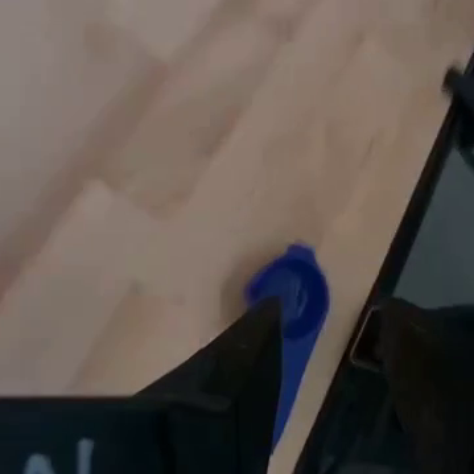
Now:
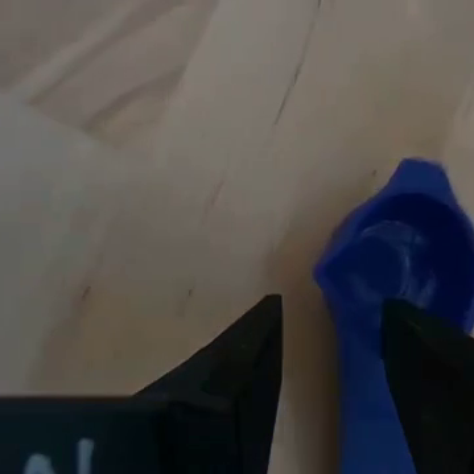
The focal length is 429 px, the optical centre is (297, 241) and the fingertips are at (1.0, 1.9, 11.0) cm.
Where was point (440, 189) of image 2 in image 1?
[310, 258]
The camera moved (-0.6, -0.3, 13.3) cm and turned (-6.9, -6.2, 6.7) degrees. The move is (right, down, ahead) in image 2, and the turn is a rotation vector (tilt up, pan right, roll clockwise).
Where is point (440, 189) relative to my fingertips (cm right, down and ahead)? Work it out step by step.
In image 1: (310, 258)
Lens distortion: small
Without the rotation = (310, 258) rotated by (6.9, 6.2, -6.7) degrees = (356, 202)
Parallax in x = 356 − 440 = -84 px
Pixels from centre = 356 − 297 = 59 px
Depth = (focal length × move right − pixels from centre × move ahead) ÷ parallax = (429 × (-0.6) − 59 × 13.3) ÷ (-84) = (-257.4 − 784.7) ÷ (-84) = -1042.1 ÷ (-84) = 12.4 cm
Right of the camera = (x − centre x) × depth ÷ focal length = (440 − 297) × 12.4 ÷ 429 = 4.1 cm
Down from the camera = (y − centre y) × depth ÷ focal length = (189 − 241) × 12.4 ÷ 429 = -1.5 cm
From the fingertips = (right, down, depth) − fingertips = (4.1, -1.5, 12.4) − (1.0, 1.9, 11.0) = (3.1, -3.4, 1.4) cm
Between the fingers? no
